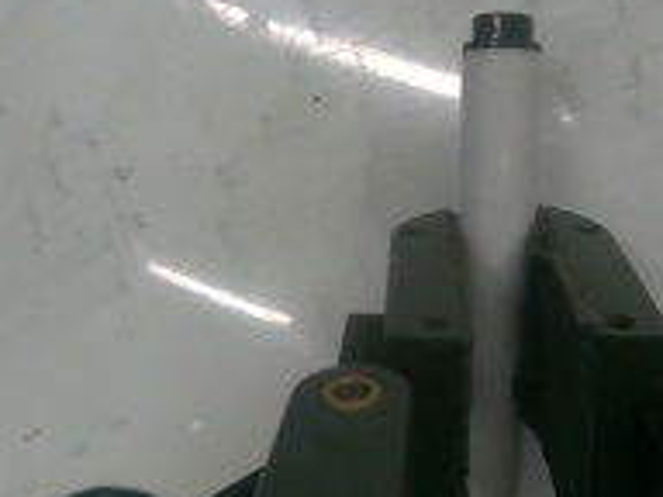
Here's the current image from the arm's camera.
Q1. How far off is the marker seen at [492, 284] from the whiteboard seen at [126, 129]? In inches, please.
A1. My estimate is 2.8 in.

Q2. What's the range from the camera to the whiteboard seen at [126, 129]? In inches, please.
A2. Looks like 5.1 in.

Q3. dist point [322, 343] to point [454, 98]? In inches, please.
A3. Looks like 1.7 in.

